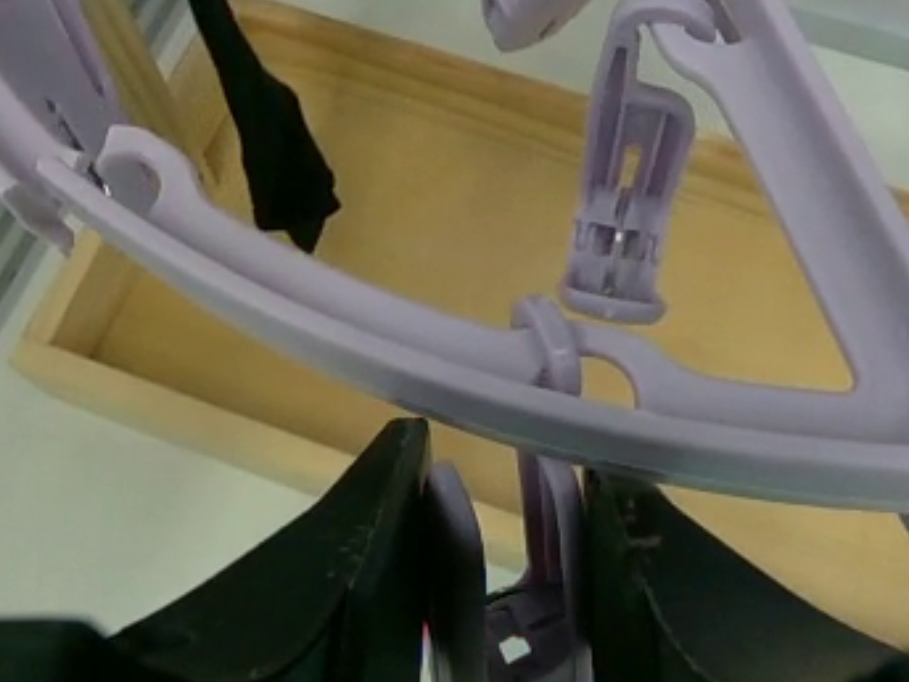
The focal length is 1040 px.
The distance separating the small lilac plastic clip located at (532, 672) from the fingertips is 3.4 centimeters.
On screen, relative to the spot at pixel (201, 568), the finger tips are higher.
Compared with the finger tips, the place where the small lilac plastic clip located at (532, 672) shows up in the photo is lower.
